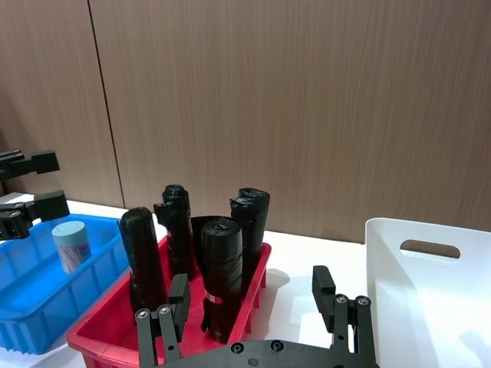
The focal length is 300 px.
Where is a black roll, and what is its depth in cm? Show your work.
Pixel: (147, 287)
Edges: (129, 261), (159, 256)
Size in the image = √((159 - 129)² + (261 - 256)²) = 30 px
Real size ≈ 3.7 cm
Distance = focal length × real size / size in the image = 300 × 3.7 / 30 = 37.0 cm
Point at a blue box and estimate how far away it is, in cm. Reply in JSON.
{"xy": [43, 299], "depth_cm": 36.2}
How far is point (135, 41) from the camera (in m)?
0.596
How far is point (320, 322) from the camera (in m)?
0.419
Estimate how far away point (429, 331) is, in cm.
39.7
